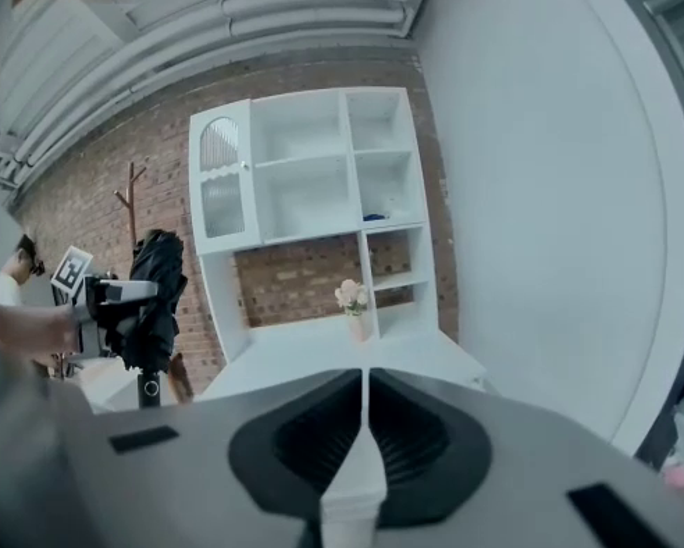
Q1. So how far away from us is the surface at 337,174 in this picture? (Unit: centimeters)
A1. 100.3

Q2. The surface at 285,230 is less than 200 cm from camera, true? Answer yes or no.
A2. Yes

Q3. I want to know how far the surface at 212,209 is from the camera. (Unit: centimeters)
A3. 79.0

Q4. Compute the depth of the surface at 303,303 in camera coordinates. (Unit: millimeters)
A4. 1173

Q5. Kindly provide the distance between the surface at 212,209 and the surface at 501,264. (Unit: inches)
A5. 50.4

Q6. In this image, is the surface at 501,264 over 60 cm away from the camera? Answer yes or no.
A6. Yes

